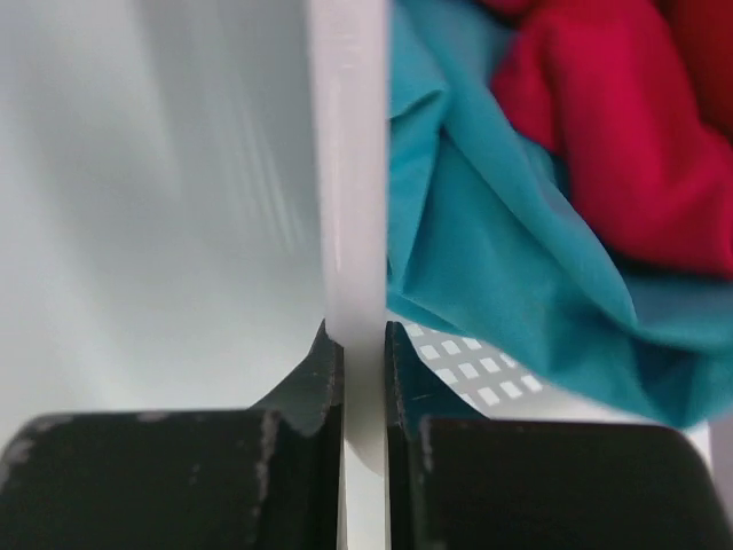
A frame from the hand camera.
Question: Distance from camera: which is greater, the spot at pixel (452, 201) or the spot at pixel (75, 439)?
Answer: the spot at pixel (452, 201)

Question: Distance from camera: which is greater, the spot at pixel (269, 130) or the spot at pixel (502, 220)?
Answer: the spot at pixel (269, 130)

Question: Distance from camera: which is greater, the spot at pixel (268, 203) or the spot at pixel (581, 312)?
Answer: the spot at pixel (268, 203)

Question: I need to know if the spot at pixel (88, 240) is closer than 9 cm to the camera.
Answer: no

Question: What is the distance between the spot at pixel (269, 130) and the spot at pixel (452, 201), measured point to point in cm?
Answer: ~9.7 cm

